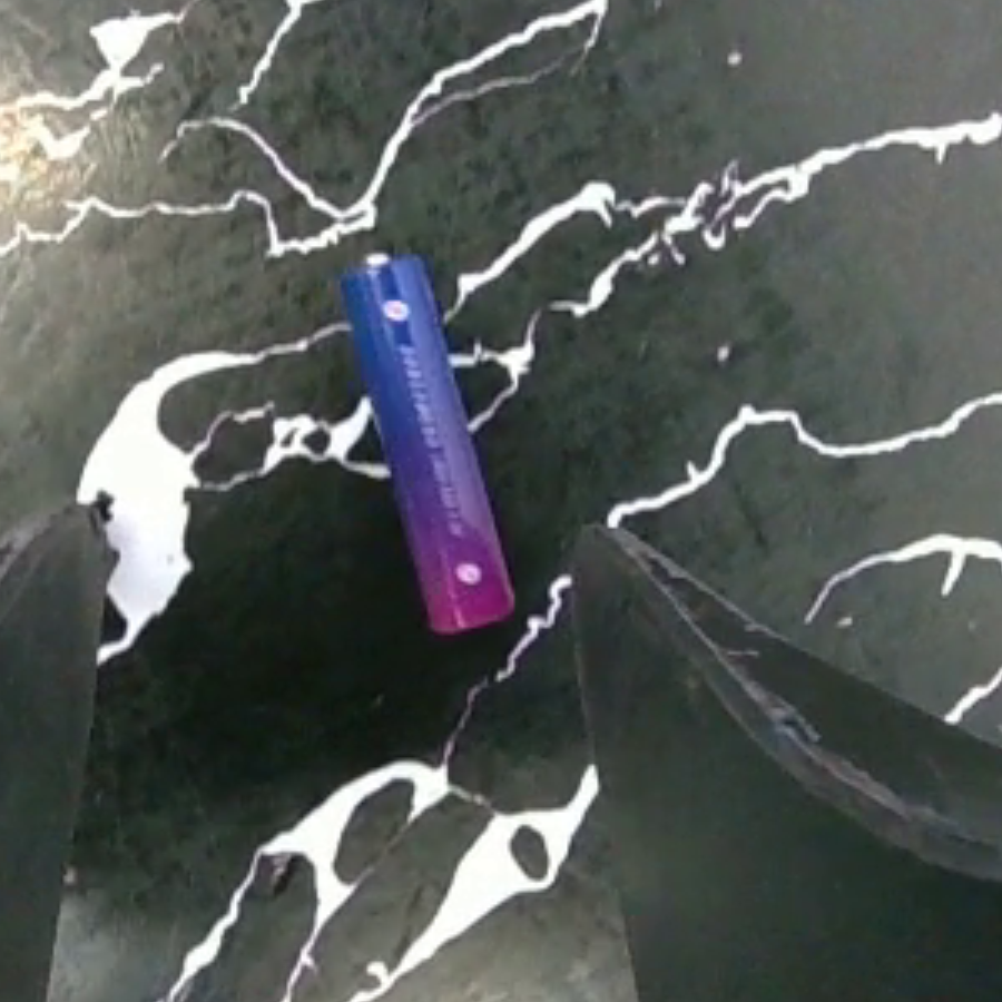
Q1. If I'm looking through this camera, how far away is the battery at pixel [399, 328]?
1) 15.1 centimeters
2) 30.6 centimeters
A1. 1

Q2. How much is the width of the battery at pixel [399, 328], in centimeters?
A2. 1.0 centimeters.

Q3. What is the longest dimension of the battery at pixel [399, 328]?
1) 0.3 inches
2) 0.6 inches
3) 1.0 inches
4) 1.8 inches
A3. 4

